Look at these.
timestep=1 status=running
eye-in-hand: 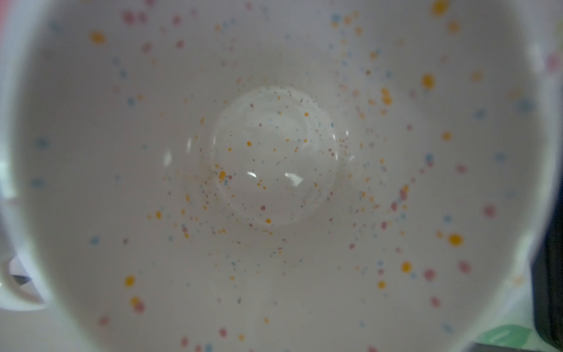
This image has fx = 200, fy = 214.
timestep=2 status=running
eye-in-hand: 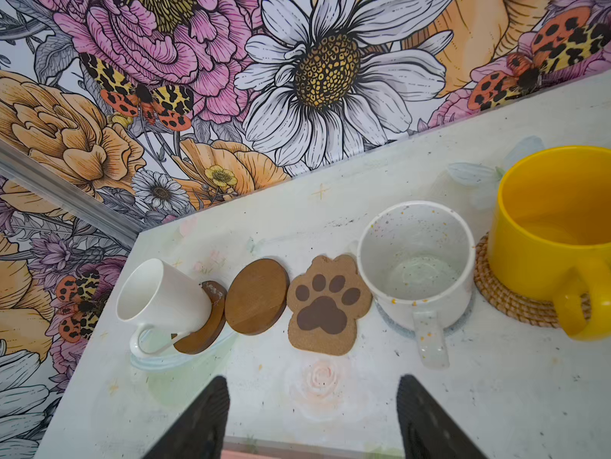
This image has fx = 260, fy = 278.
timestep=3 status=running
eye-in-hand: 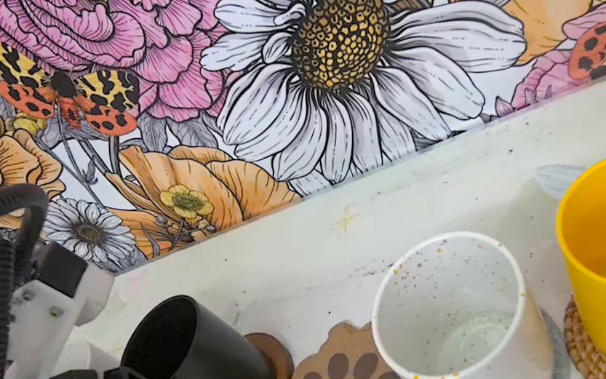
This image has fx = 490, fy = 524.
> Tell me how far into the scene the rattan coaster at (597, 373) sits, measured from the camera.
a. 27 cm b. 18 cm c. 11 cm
a. 27 cm
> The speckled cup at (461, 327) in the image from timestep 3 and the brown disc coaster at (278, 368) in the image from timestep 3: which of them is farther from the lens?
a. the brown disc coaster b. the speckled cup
a. the brown disc coaster
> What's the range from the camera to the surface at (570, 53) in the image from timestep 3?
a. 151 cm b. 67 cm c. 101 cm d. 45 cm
d. 45 cm
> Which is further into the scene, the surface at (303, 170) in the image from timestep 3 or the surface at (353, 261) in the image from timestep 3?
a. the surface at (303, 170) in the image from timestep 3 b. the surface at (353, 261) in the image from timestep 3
a. the surface at (303, 170) in the image from timestep 3
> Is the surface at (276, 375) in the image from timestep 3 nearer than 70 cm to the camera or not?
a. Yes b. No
a. Yes
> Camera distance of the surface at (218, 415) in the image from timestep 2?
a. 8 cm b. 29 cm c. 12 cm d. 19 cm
a. 8 cm
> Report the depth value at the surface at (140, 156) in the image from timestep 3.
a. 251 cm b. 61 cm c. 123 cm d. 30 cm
b. 61 cm
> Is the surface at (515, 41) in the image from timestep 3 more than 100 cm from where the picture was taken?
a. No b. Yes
a. No
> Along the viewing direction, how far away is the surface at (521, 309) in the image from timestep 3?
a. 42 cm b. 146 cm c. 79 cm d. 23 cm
d. 23 cm
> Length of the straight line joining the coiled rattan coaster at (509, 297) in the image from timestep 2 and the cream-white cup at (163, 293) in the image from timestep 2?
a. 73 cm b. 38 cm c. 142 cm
b. 38 cm
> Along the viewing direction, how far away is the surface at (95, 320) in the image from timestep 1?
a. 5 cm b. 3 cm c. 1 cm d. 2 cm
a. 5 cm
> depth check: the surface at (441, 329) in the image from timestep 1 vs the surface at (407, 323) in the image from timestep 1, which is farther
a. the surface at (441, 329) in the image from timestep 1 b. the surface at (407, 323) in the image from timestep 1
b. the surface at (407, 323) in the image from timestep 1
